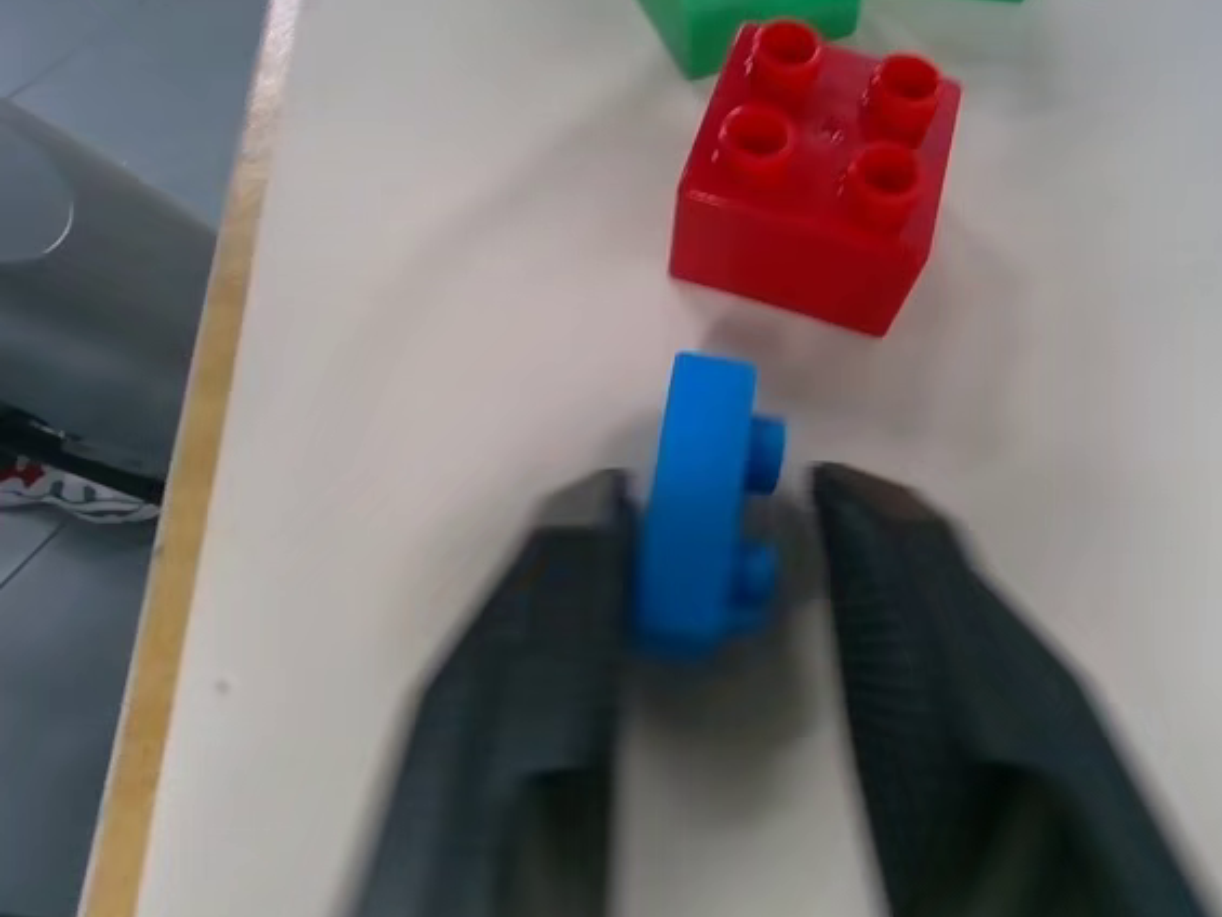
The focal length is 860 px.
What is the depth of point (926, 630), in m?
0.070
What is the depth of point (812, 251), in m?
0.108
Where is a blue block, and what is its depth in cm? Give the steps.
Location: (701, 502)
Edges: (698, 656), (723, 358)
Span in the image = √((723 - 698)² + (656 - 358)²) = 299 px
Physical span ≈ 3.4 cm
Distance = focal length · physical span / span in the image = 860 · 3.4 / 299 = 9.8 cm
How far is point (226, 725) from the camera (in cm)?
9.5
